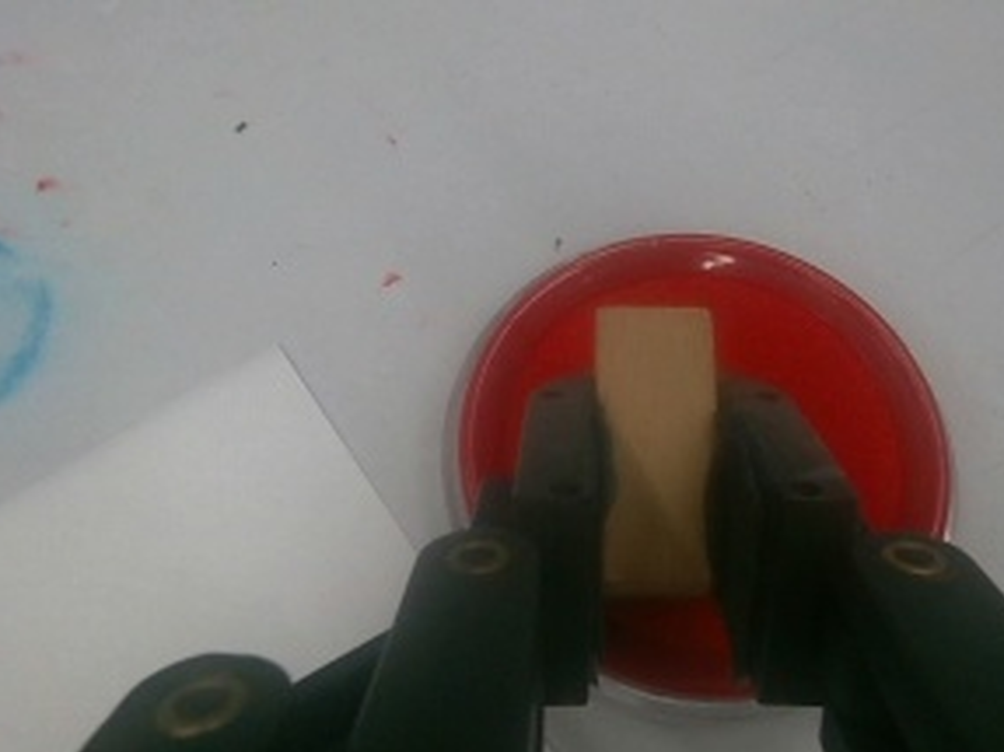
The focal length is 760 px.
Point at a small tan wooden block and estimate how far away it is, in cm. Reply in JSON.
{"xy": [655, 341], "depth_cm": 9.7}
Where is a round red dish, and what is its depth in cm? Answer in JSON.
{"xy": [806, 341], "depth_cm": 12.7}
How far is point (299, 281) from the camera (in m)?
0.142
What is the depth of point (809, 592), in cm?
7.4
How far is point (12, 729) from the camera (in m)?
0.110
